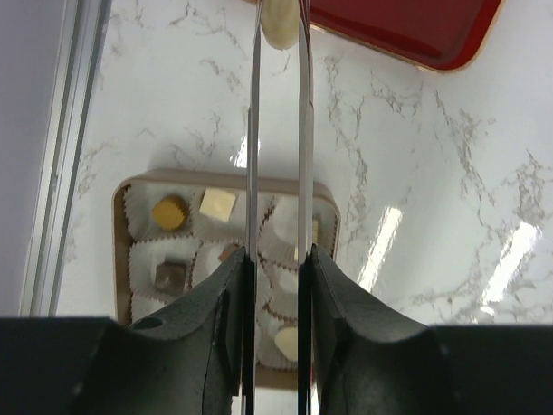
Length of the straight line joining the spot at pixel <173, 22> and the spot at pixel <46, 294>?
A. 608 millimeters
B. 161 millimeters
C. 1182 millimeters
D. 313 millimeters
D

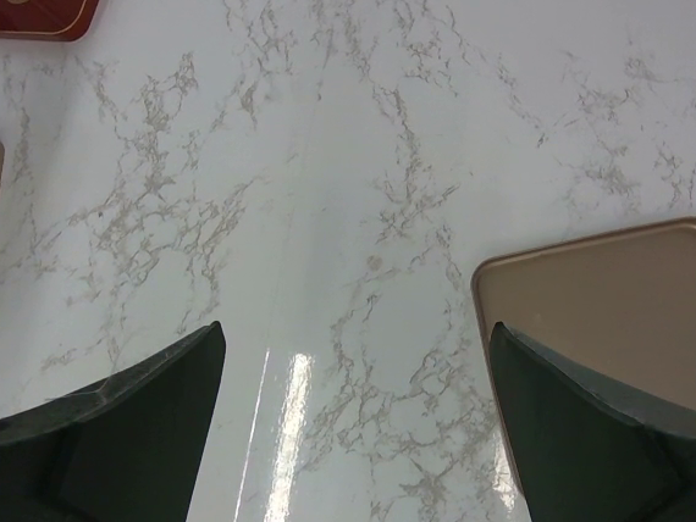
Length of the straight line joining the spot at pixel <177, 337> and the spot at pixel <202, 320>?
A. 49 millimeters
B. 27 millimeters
B

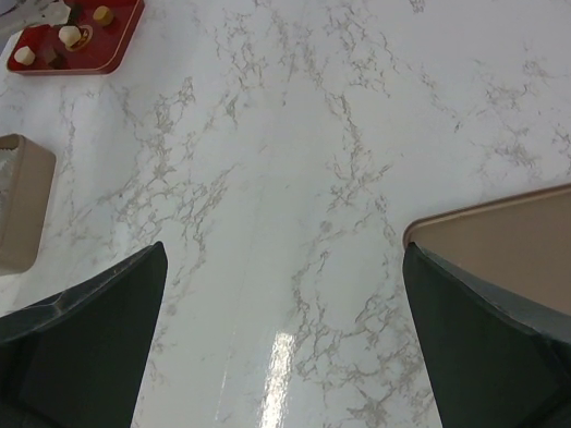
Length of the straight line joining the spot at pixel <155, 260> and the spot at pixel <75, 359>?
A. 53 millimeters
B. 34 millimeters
A

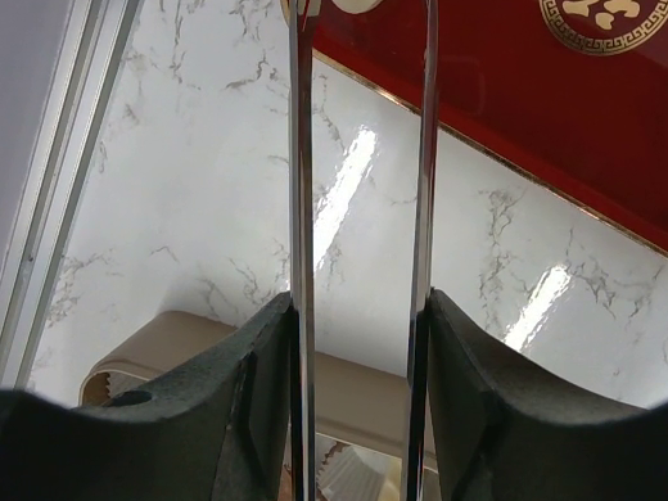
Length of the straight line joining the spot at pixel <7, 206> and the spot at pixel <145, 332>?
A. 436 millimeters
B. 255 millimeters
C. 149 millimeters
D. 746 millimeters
C

